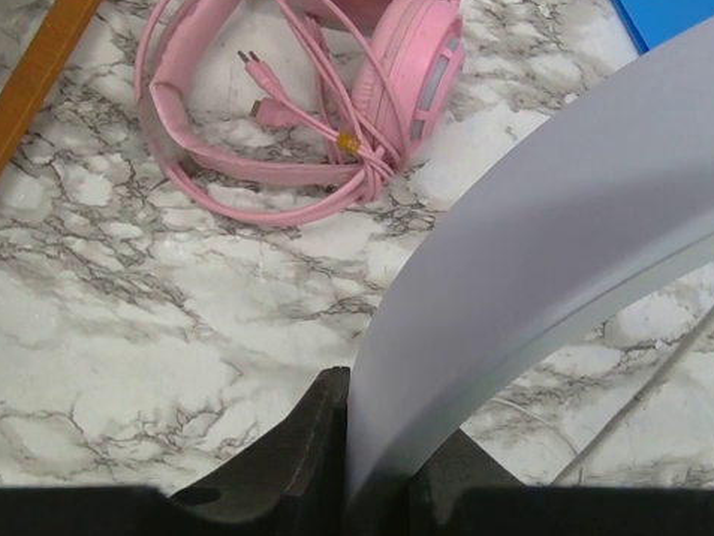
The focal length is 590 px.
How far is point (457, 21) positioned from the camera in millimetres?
358

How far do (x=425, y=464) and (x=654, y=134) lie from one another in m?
0.053

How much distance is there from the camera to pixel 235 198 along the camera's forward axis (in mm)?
416

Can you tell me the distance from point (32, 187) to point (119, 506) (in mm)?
417

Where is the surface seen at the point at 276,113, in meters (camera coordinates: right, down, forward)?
(-0.049, -0.095, 0.375)

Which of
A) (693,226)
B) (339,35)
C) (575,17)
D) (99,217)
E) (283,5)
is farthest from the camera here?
(575,17)

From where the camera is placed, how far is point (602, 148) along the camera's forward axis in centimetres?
6.7

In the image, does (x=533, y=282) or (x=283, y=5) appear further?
(x=283, y=5)

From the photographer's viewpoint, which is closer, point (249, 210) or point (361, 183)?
point (361, 183)

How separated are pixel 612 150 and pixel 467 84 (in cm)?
40.5

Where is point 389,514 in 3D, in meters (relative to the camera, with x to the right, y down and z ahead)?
(0.005, 0.036, 0.084)

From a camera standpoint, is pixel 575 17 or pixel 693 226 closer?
pixel 693 226

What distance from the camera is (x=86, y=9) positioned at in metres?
0.387

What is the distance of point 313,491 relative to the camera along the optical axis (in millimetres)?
77

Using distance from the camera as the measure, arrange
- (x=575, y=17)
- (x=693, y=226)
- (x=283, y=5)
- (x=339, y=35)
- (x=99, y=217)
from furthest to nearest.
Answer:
(x=575, y=17) → (x=339, y=35) → (x=99, y=217) → (x=283, y=5) → (x=693, y=226)

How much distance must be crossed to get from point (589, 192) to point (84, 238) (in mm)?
392

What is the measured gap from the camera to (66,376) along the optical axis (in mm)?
391

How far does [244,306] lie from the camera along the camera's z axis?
0.411 metres

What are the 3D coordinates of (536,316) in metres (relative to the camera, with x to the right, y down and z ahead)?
(0.020, 0.005, 0.062)

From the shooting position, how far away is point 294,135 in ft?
1.396

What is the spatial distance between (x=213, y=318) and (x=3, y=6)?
22.7cm

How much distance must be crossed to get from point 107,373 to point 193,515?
39.0 cm

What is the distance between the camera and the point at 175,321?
0.404m
